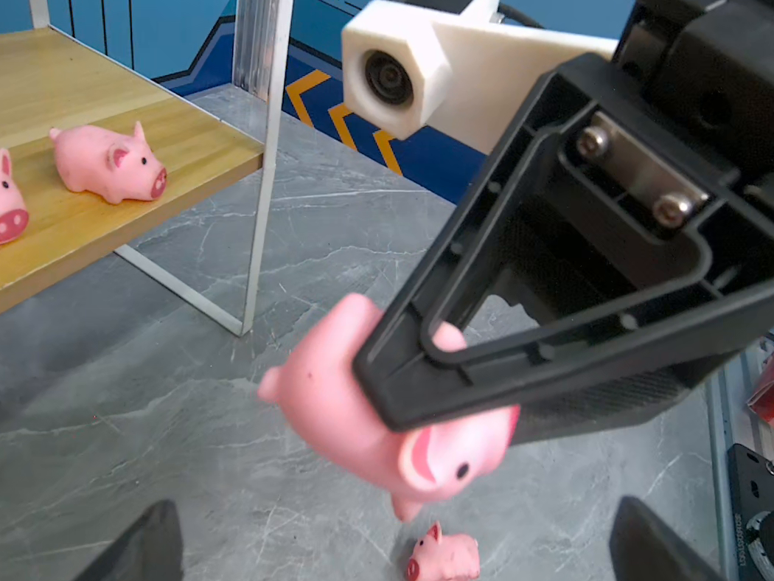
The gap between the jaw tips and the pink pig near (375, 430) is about 2.0 centimeters.
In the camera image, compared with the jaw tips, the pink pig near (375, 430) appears higher.
